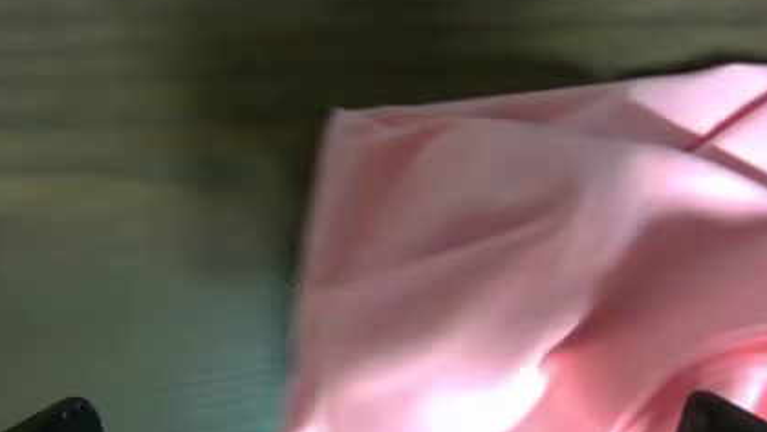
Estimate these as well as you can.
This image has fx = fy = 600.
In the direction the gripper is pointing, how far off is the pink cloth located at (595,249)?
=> 57 millimeters
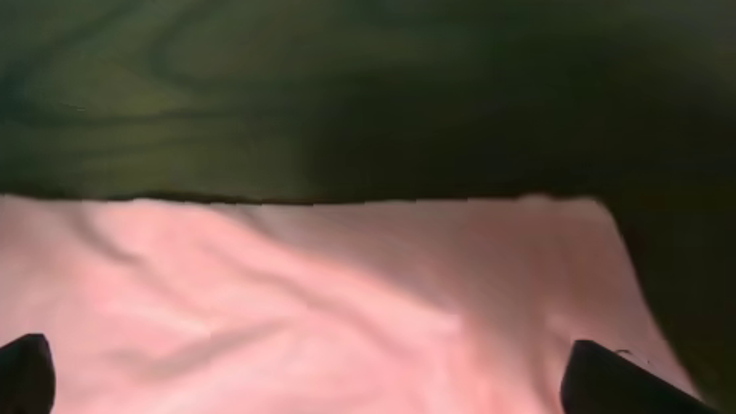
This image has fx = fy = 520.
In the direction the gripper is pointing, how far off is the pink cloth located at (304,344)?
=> 91 millimeters
